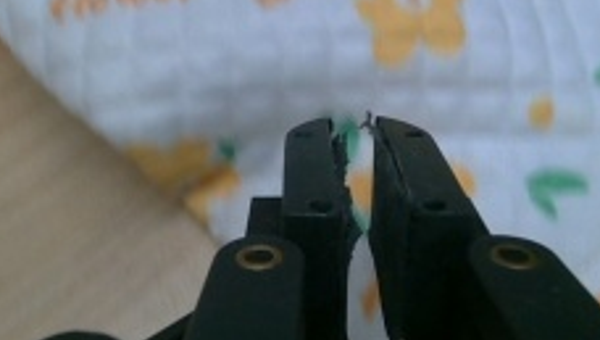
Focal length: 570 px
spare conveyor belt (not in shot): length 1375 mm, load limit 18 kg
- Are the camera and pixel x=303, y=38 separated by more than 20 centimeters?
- No.
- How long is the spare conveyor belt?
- The spare conveyor belt is 1375 mm long.
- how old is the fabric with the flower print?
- I can't tell its age from a photo.
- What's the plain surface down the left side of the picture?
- It's a light brown surface that looks like wood, probably a tabletop.
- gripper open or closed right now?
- Slightly open
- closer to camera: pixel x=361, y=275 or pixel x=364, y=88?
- Pixel x=361, y=275.
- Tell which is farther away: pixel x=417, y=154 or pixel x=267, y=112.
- Pixel x=267, y=112.
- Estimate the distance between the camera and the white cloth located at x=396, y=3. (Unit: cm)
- Approx. 14.1 centimeters.
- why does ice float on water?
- Ice is less dense than liquid water because its molecules spread out as it freezes.
